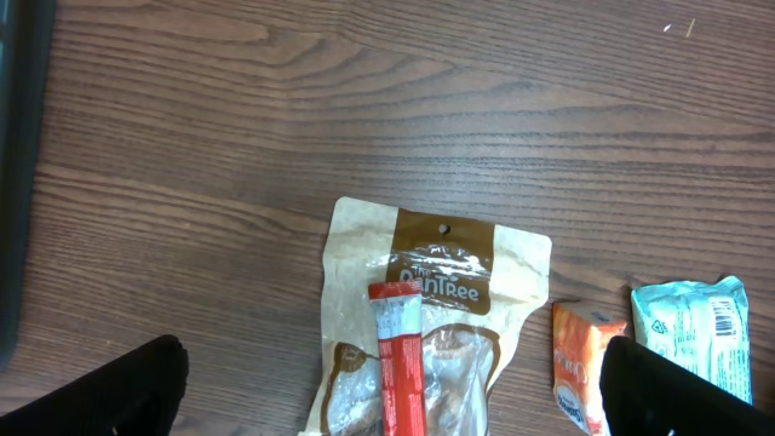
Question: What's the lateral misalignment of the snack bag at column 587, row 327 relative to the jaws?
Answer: right by 12.1 cm

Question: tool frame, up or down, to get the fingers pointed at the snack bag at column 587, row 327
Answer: down

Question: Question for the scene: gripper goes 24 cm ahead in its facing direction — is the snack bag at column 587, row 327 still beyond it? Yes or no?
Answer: no

